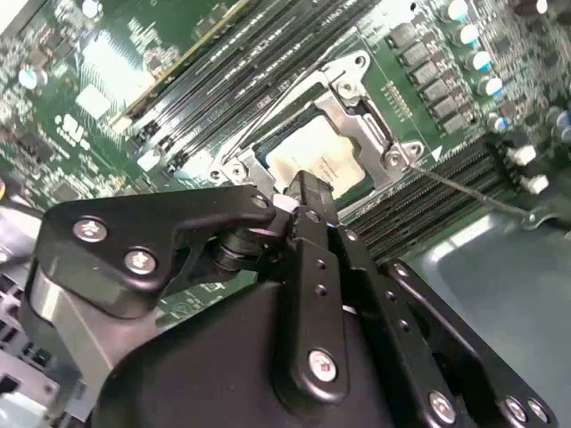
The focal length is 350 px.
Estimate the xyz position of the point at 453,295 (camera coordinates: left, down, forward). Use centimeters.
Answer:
(-9.3, 4.6, 19.3)

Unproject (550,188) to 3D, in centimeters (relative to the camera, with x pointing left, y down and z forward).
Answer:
(-15.2, -1.3, 19.9)

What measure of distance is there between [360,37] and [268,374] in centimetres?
15.8

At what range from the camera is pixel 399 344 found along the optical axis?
0.251ft

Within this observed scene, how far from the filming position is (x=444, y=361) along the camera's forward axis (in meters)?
0.098

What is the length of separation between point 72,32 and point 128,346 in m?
0.163

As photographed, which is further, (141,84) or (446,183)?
(446,183)

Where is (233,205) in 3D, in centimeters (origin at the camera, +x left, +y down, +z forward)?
(1.5, -0.2, 10.4)

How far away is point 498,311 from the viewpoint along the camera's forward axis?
172 mm

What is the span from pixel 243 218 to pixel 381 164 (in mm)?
112

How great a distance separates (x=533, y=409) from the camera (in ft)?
0.264

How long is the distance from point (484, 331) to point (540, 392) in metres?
0.034

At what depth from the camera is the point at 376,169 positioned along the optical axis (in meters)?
0.193

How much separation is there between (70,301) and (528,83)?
217 mm

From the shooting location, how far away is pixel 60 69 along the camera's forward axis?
170 mm

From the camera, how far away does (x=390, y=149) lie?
0.188 meters

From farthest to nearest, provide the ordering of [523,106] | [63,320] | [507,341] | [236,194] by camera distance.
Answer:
[523,106], [507,341], [236,194], [63,320]

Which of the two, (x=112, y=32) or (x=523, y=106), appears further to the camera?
(x=523, y=106)

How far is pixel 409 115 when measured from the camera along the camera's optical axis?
0.608 feet

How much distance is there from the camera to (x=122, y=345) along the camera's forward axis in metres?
0.064

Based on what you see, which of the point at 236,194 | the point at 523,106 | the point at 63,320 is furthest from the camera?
the point at 523,106

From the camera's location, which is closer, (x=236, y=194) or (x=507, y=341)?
(x=236, y=194)

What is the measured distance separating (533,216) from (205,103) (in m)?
0.186
